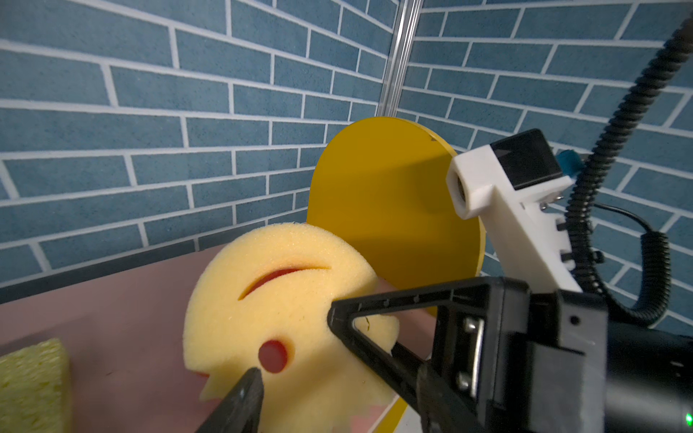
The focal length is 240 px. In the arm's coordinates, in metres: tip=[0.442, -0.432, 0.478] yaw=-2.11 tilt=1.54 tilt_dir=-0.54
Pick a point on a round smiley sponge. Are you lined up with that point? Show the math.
Round smiley sponge: pixel (268, 287)
Where the gripper would land if it went straight down: below the image
Gap right in the image: about -0.037 m
Gap up in the image: about 0.046 m
Image right, in the arm's axes = (cos(yaw), sin(yaw)) = (cos(-2.11), sin(-2.11)) = (-0.513, -0.858)
Image up, in the arm's axes = (-sin(yaw), cos(yaw)) = (0.858, -0.513)
Move = gap right * image right + gap up * image up = -0.037 * (-0.513, -0.858) + 0.046 * (0.858, -0.513) = (0.058, 0.008) m
Target = tip + move = (0.442, -0.432) + (0.058, 0.008) = (0.500, -0.424) m
Length of the move = sqrt(0.058^2 + 0.008^2) = 0.059 m
Lined up (within 0.02 m)? 0.059 >= 0.02, so no
